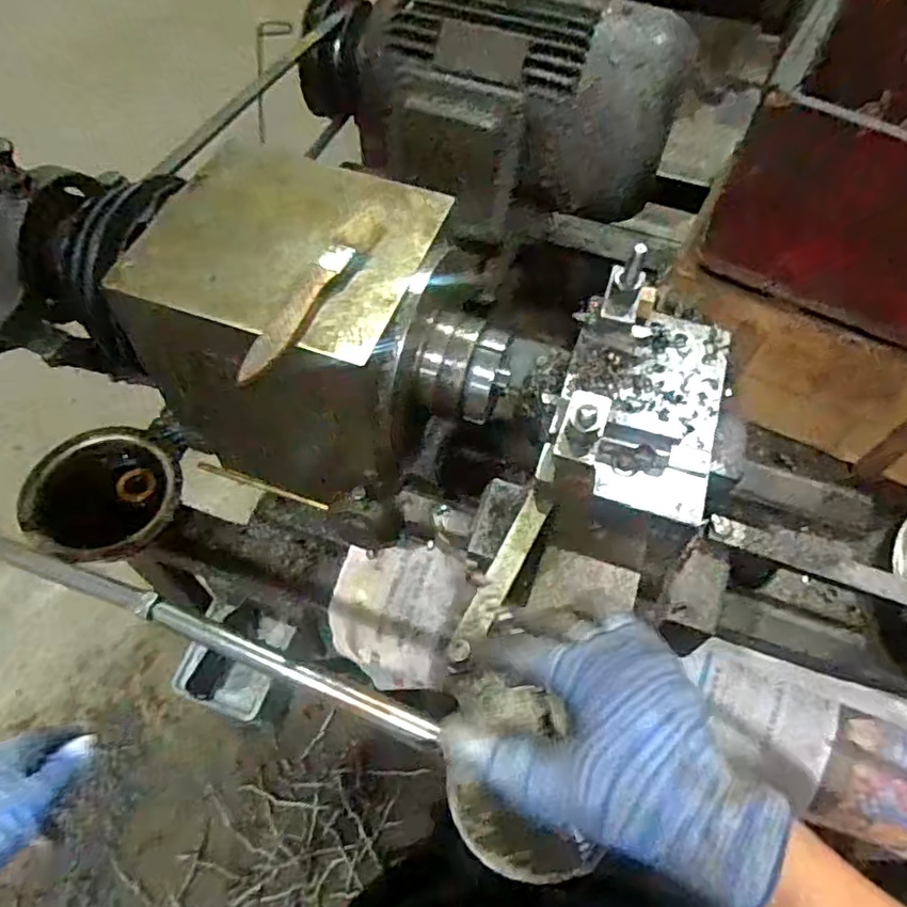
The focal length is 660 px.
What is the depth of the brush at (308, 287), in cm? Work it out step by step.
Opposite edges: (379, 209), (242, 385)
True size across the view ~ 13.2 cm
Size in pixels = sqrt((379 - 242)**2 + (385 - 209)**2) = 223 px
Distance from the camera = focal length * true size / size in pixels = 660 * 13.2 / 223 = 39.1 cm
